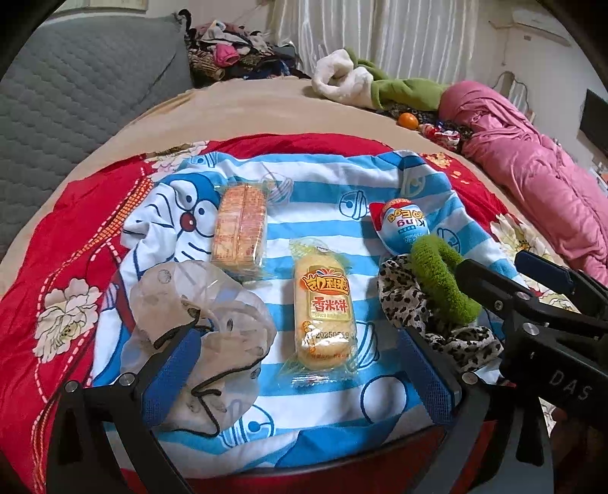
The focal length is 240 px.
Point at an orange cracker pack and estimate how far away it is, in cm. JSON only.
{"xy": [240, 232], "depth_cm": 17.0}
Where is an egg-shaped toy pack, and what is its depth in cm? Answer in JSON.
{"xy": [404, 228], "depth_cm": 17.8}
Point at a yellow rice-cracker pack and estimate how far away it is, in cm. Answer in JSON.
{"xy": [324, 308], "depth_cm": 14.1}
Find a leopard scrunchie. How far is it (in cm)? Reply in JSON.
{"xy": [399, 296], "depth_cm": 14.3}
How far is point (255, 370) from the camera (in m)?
0.121
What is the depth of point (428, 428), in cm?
9.1
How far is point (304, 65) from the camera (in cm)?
158.7
